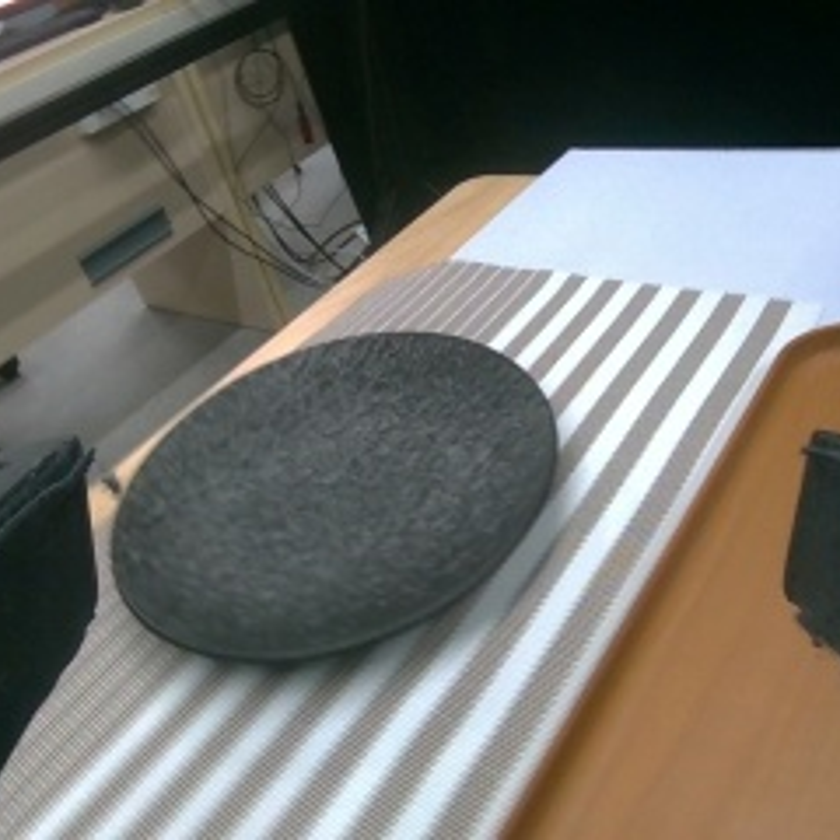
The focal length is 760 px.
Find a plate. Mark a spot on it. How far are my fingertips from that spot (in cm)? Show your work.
Where the fingertips would meet: pixel (423, 468), depth ≈ 11.4 cm
Plate: pixel (334, 488), depth ≈ 35.3 cm
Ahead = object depth - fingertip depth = 35.3 - 11.4 = 23.9 cm
Right of the fingertips ≈ -2.1 cm
Down from the fingertips ≈ 2.5 cm
Distance = sqrt(ahead^2 + right^2 + down^2) = sqrt(23.9^2 + (-2.1)^2 + 2.5^2) = 24.1 cm
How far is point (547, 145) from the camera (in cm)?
143.9
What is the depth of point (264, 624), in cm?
28.9
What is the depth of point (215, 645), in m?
0.282
